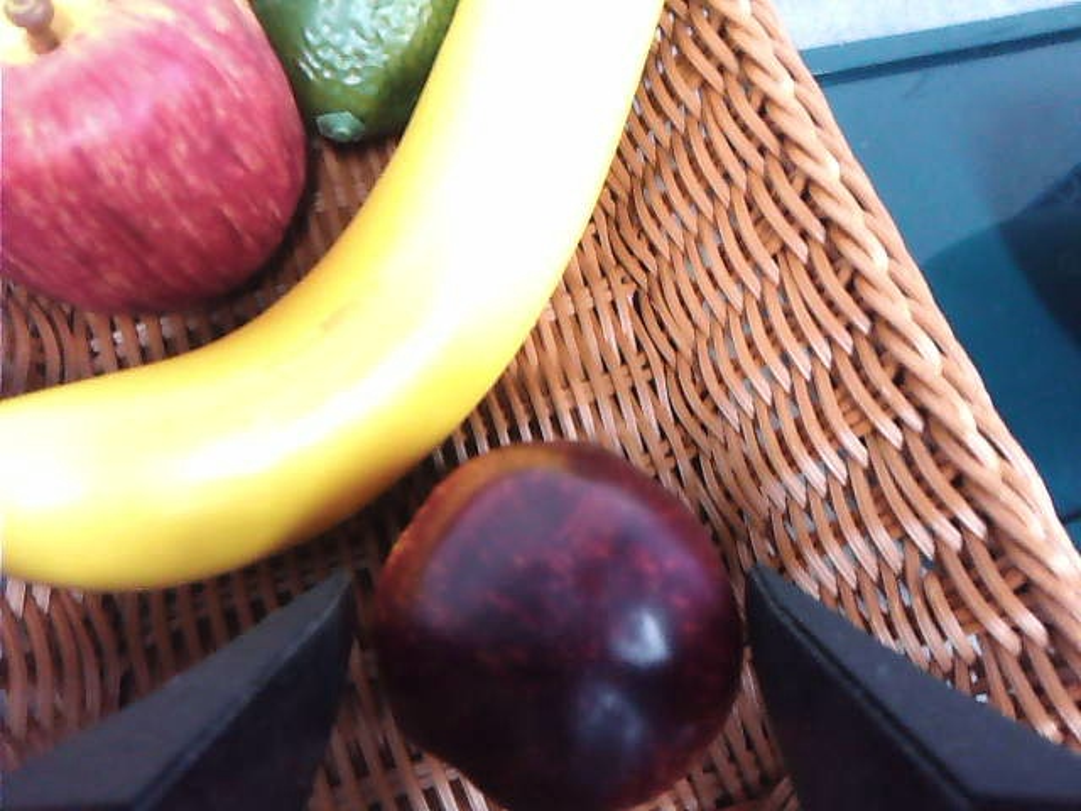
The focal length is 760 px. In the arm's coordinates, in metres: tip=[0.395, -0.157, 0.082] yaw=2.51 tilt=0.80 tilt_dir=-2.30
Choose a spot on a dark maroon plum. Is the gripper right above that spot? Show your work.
Dark maroon plum: at (558, 625)
Where the gripper would land: (559, 590)
Offset right in the picture ~ -0.001 m
Offset up in the picture ~ -0.008 m
Picture right, in the arm's axes = (cos(yaw), sin(yaw)) = (cos(2.51), sin(2.51)) = (-0.807, 0.590)
Picture up, in the arm's axes = (-sin(yaw), cos(yaw)) = (-0.590, -0.807)
Move = offset right * picture right + offset up * picture up = -0.001 * (-0.807, 0.590) + (-0.008) * (-0.590, -0.807) = (0.006, 0.006) m
Target = tip + move = (0.395, -0.157) + (0.006, 0.006) = (0.401, -0.151) m
Length of the move = sqrt(0.006**2 + 0.006**2) = 0.008 m
Lined up (within 0.02 m)? 0.008 < 0.02, so yes
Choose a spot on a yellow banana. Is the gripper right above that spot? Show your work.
Yellow banana: at (336, 320)
Where the gripper would land: (559, 590)
Offset right in the picture ~ -0.039 m
Offset up in the picture ~ 0.046 m
Picture right, in the arm's axes = (cos(yaw), sin(yaw)) = (cos(2.51), sin(2.51)) = (-0.807, 0.590)
Picture up, in the arm's axes = (-sin(yaw), cos(yaw)) = (-0.590, -0.807)
Move = offset right * picture right + offset up * picture up = -0.039 * (-0.807, 0.590) + 0.046 * (-0.590, -0.807) = (0.004, -0.060) m
Target = tip + move = (0.395, -0.157) + (0.004, -0.060) = (0.399, -0.217) m
Length of the move = sqrt(0.004**2 + (-0.060)**2) = 0.060 m
Lined up (within 0.02 m)? 0.060 >= 0.02, so no
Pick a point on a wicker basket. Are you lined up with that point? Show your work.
Wicker basket: at (811, 337)
Where the gripper would land: (559, 590)
Offset right in the picture ~ 0.052 m
Offset up in the picture ~ 0.051 m
Picture right, in the arm's axes = (cos(yaw), sin(yaw)) = (cos(2.51), sin(2.51)) = (-0.807, 0.590)
Picture up, in the arm's axes = (-sin(yaw), cos(yaw)) = (-0.590, -0.807)
Move = offset right * picture right + offset up * picture up = 0.052 * (-0.807, 0.590) + 0.051 * (-0.590, -0.807) = (-0.072, -0.010) m
Target = tip + move = (0.395, -0.157) + (-0.072, -0.010) = (0.323, -0.167) m
Length of the move = sqrt((-0.072)**2 + (-0.010)**2) = 0.073 m
Lined up (within 0.02 m)? 0.073 >= 0.02, so no
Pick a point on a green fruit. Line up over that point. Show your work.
Green fruit: at (363, 53)
Where the gripper would land: (559, 590)
Offset right in the picture ~ -0.039 m
Offset up in the picture ~ 0.108 m
Picture right, in the arm's axes = (cos(yaw), sin(yaw)) = (cos(2.51), sin(2.51)) = (-0.807, 0.590)
Picture up, in the arm's axes = (-sin(yaw), cos(yaw)) = (-0.590, -0.807)
Move = offset right * picture right + offset up * picture up = -0.039 * (-0.807, 0.590) + 0.108 * (-0.590, -0.807) = (-0.032, -0.110) m
Target = tip + move = (0.395, -0.157) + (-0.032, -0.110) = (0.363, -0.267) m
Length of the move = sqrt((-0.032)**2 + (-0.110)**2) = 0.115 m
Lined up before the move (within 0.02 m)? 0.115 >= 0.02, so no
